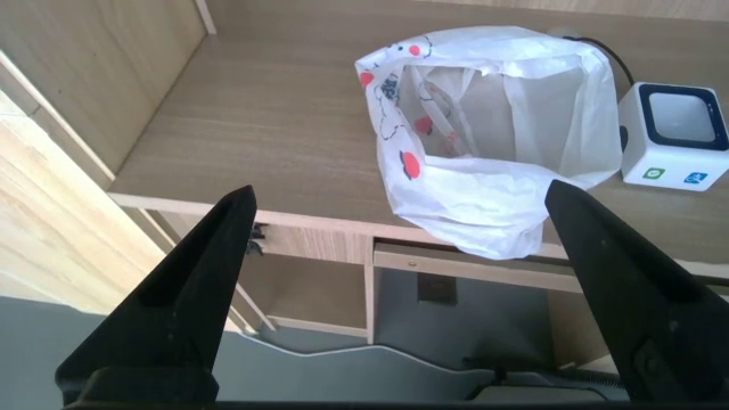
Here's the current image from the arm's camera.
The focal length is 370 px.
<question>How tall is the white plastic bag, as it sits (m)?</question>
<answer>0.100 meters</answer>
